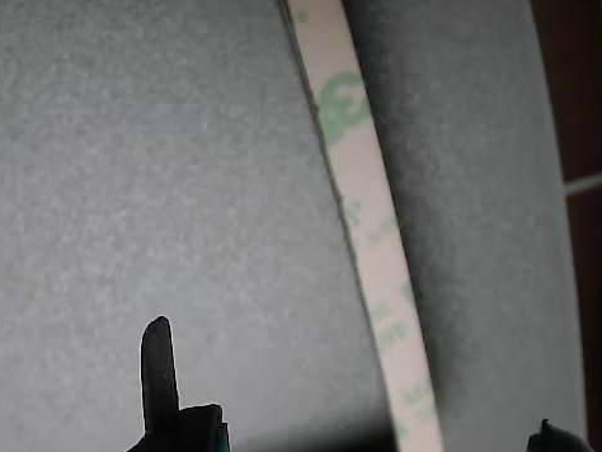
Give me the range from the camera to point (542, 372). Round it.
approximately 26 cm

